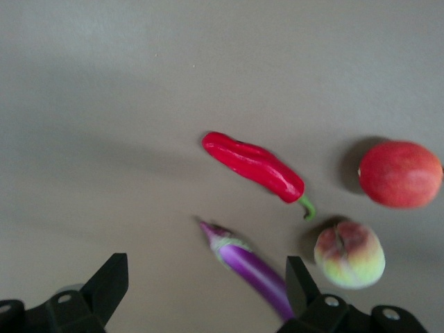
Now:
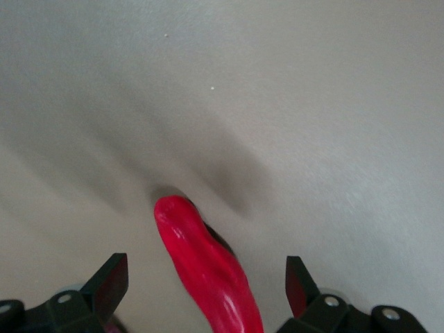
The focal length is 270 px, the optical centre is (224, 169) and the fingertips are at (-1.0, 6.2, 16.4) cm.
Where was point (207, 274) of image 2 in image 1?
[250, 160]
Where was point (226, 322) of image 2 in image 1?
[273, 179]
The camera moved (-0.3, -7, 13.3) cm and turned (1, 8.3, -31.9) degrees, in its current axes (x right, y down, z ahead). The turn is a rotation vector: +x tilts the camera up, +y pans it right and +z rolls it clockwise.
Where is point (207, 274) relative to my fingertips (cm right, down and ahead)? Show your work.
In image 1: (250, 160)
Lens distortion: small
With the camera's turn undone = (250, 160) rotated by (-1, -8.3, 31.9) degrees = (212, 169)
Disparity in y = 169 - 274 = -105 px
Pixels from centre = 169 - 169 = 0 px
Depth = (focal length · move down - pixels from centre · move ahead) / disparity = (270 · (-7) - 0 · 13.3) / (-105) = (-1890 - 0) / (-105) = -1890 / (-105) = 18.0 cm
Right of the camera = (x - centre x) · depth / focal length = (207 - 224) · 18.0 / 270 = -1.1 cm
Down from the camera = (y - centre y) · depth / focal length = (274 - 169) · 18.0 / 270 = 7.0 cm
Offset = (right, down, depth) - fingertips = (-1.1, 7.0, 18.0) - (-1.0, 6.2, 16.4) = (-0.1, 0.8, 1.6) cm
If I closed now, would that point be between the fingertips? maybe
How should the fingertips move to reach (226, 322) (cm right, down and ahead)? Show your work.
In image 1: (273, 179)
Lens distortion: small
With the camera's turn undone = (273, 179) rotated by (-1, -8.3, 31.9) degrees = (222, 197)
Disparity in y = 197 - 322 = -125 px
Pixels from centre = 197 - 169 = 28 px
Depth = (focal length · move down - pixels from centre · move ahead) / disparity = (270 · (-7) - 28 · 13.3) / (-125) = (-1890 - 372.4) / (-125) = -2262.4 / (-125) = 18.1 cm
Right of the camera ≈ 0.2 cm
Down from the camera ≈ 10.4 cm
Offset = (right, down, depth) - fingertips = (0.2, 10.4, 18.1) - (-1.0, 6.2, 16.4) = (1.2, 4.2, 1.7) cm
If I closed now, would that point be between the fingertips? no
